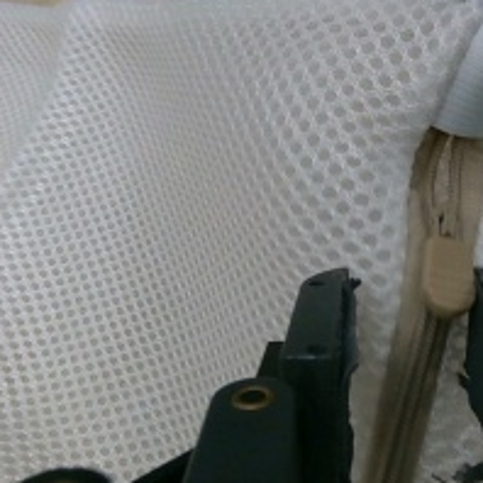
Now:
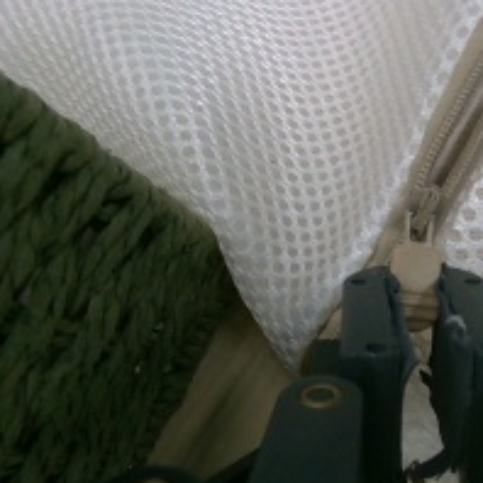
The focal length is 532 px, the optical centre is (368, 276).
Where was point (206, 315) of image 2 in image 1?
out of view
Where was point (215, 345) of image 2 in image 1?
out of view
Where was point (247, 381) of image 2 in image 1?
out of view
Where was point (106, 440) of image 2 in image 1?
out of view
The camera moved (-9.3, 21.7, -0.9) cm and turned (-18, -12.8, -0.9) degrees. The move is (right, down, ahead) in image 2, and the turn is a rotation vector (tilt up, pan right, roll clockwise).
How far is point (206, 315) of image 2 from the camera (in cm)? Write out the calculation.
In image 1: out of view, so can't triangulate
Depth by eye ≈ 13.5 cm
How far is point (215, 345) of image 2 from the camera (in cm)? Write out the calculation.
In image 1: out of view, so can't triangulate
Depth by eye ≈ 14.4 cm
